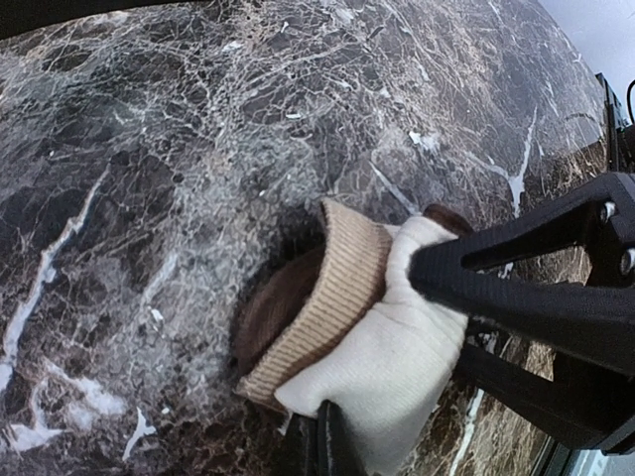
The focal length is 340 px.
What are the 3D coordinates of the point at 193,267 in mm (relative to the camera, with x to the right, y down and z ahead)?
(-34, 8, 98)

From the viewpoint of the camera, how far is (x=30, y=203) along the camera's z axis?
81 millimetres

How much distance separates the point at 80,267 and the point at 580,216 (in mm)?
150

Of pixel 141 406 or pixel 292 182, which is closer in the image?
pixel 141 406

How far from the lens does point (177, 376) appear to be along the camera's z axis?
3.48 inches

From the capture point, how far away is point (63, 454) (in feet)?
0.225

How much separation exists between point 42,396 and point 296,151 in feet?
0.385

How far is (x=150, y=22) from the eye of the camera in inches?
4.30

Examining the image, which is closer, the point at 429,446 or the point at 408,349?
the point at 408,349

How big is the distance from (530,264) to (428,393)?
0.388 ft

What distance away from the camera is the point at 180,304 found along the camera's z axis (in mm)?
94

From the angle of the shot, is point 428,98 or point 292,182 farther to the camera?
point 428,98

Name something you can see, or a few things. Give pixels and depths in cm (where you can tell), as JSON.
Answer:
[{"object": "dark brown band", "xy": [273, 302]}, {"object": "cream-beige sock", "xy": [397, 347], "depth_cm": 8.4}]

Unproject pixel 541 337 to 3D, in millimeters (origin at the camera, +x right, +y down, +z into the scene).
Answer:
(56, 24, 67)

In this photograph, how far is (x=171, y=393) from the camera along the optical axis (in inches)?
3.41

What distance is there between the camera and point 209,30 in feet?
0.388

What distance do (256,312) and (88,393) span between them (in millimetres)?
57

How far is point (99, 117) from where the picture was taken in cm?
9.5
